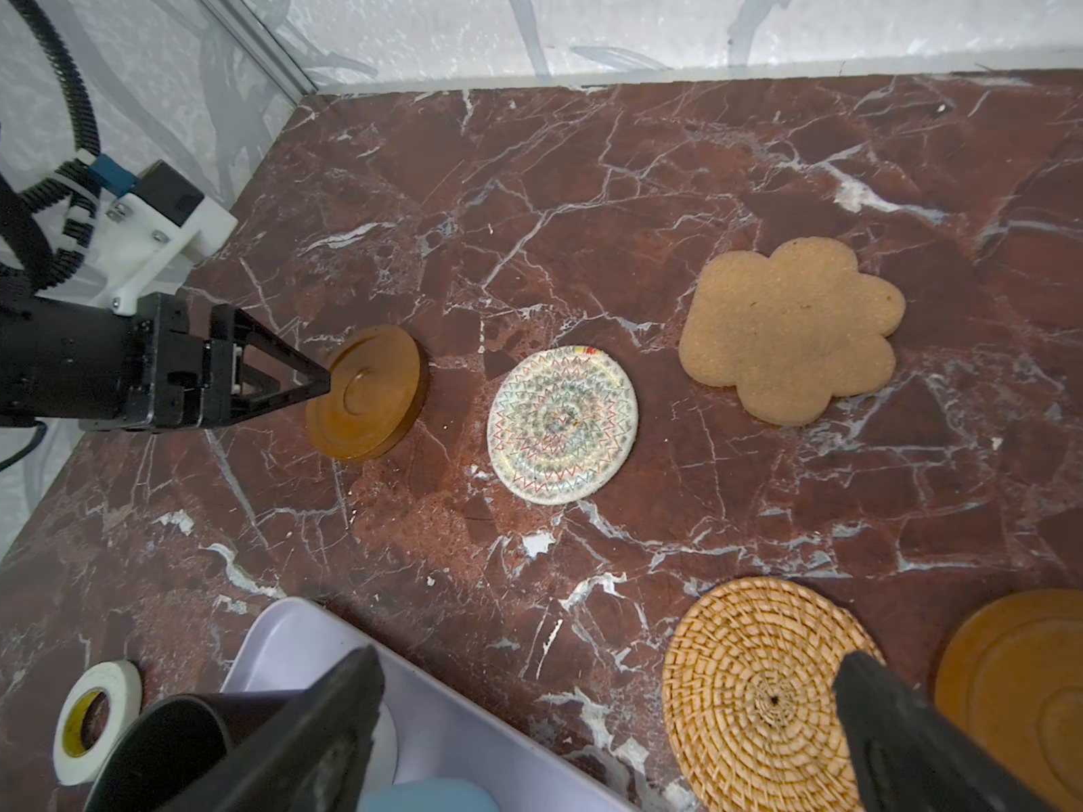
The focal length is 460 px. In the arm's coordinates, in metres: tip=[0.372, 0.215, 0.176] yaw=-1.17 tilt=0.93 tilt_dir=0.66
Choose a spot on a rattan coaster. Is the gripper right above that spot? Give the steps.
Rattan coaster: at (761, 644)
Spot straight below the gripper: (702, 643)
Error right in the image ≈ 0.029 m
Error up in the image ≈ 0.000 m
Image right, in the arm's axes = (cos(yaw), sin(yaw)) = (cos(-1.17), sin(-1.17)) = (0.390, -0.921)
Image up, in the arm's axes = (-sin(yaw), cos(yaw)) = (0.921, 0.390)
Move = error right × image right + error up × image up = 0.029 × (0.390, -0.921) + 0.000 × (0.921, 0.390) = (0.011, -0.027) m
Goal = tip + move = (0.372, 0.215) + (0.011, -0.027) = (0.383, 0.188) m
Length of the move = √(0.011² + (-0.027)²) = 0.029 m
Lined up (within 0.02 m)? 0.029 ≥ 0.02, so no
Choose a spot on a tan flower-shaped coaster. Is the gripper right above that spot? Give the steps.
Tan flower-shaped coaster: at (792, 319)
Spot straight below the gripper: (702, 643)
Error right in the image ≈ 0.072 m
Error up in the image ≈ 0.166 m
Image right, in the arm's axes = (cos(yaw), sin(yaw)) = (cos(-1.17), sin(-1.17)) = (0.390, -0.921)
Image up, in the arm's axes = (-sin(yaw), cos(yaw)) = (0.921, 0.390)
Move = error right × image right + error up × image up = 0.072 × (0.390, -0.921) + 0.166 × (0.921, 0.390) = (0.181, -0.002) m
Goal = tip + move = (0.372, 0.215) + (0.181, -0.002) = (0.553, 0.213) m
Length of the move = √(0.181² + (-0.002)²) = 0.181 m
Lined up (within 0.02 m)? 0.181 ≥ 0.02, so no
